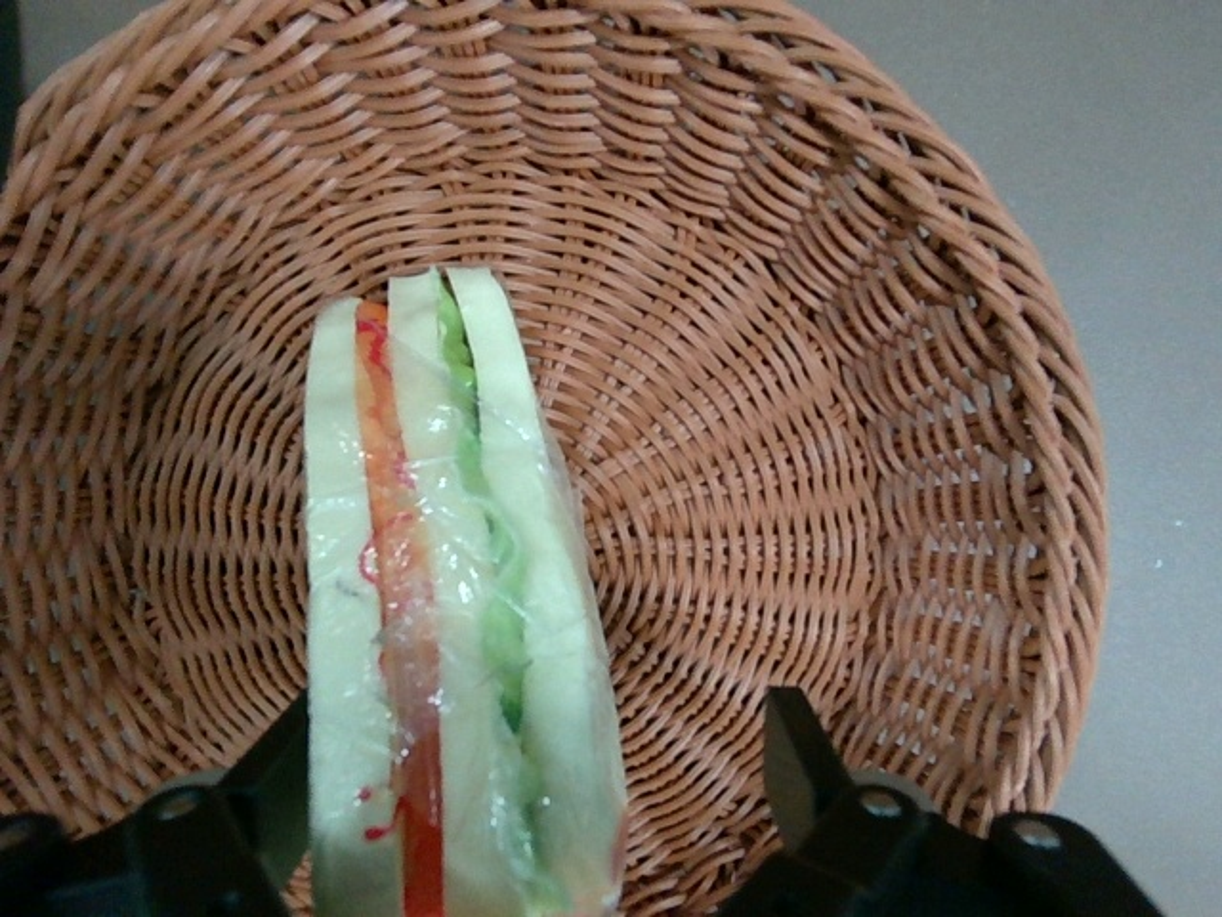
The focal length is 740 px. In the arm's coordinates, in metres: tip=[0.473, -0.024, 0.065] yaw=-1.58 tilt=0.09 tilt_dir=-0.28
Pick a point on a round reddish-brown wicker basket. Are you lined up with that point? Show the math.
Round reddish-brown wicker basket: pixel (841, 383)
Spot straight below the gripper: (561, 705)
Gap right in the image ≈ 0.078 m
Gap up in the image ≈ 0.072 m
Image right, in the arm's axes = (cos(yaw), sin(yaw)) = (cos(-1.58), sin(-1.58)) = (-0.009, -1.000)
Image up, in the arm's axes = (-sin(yaw), cos(yaw)) = (1.000, -0.009)
Move = gap right * image right + gap up * image up = 0.078 * (-0.009, -1.000) + 0.072 * (1.000, -0.009) = (0.071, -0.079) m
Goal = tip + move = (0.473, -0.024) + (0.071, -0.079) = (0.544, -0.103) m
Length of the move = sqrt(0.071^2 + (-0.079)^2) = 0.106 m
Lined up (within 0.02 m)? 0.106 >= 0.02, so no
